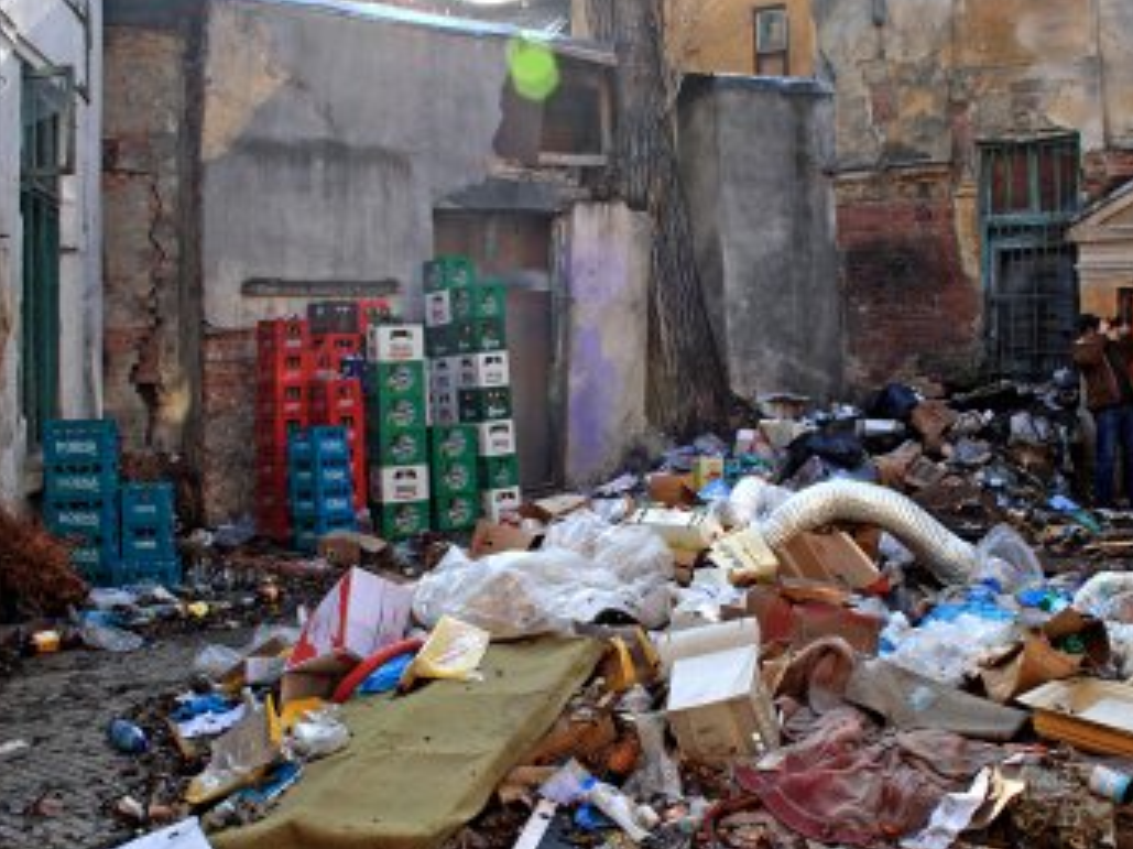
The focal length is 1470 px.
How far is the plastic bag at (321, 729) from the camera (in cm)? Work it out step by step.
Edge pixels: (285, 745), (346, 723)
Physical span: about 23.9 cm
Apparent span = sqrt((346 - 285)^2 + (745 - 723)^2) = 65 px
Depth = focal length * physical span / apparent span = 1470 * 23.9 / 65 = 540.5 cm
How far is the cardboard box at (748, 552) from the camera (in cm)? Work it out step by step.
Edge pixels: (727, 532), (761, 581)
Physical span: about 31.1 cm
Apparent span = sqrt((761 - 727)^2 + (581 - 532)^2) = 60 px
Depth = focal length * physical span / apparent span = 1470 * 31.1 / 60 = 762.0 cm
